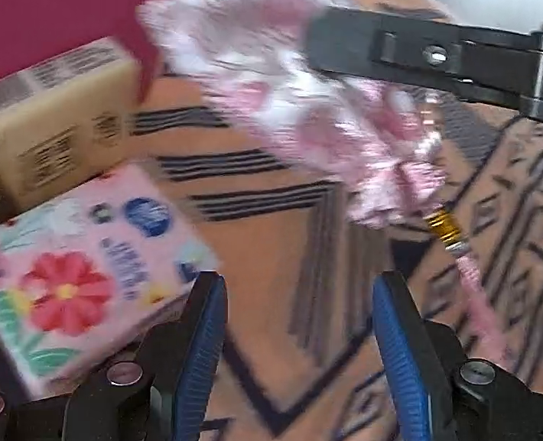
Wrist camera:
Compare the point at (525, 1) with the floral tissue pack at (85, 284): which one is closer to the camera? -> The floral tissue pack at (85, 284)
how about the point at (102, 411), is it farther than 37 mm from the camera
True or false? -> True
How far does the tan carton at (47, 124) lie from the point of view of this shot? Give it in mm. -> Roughly 138 mm
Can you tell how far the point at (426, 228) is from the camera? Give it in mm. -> Roughly 225 mm
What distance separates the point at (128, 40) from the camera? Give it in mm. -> Roughly 172 mm
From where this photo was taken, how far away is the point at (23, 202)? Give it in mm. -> Roughly 155 mm
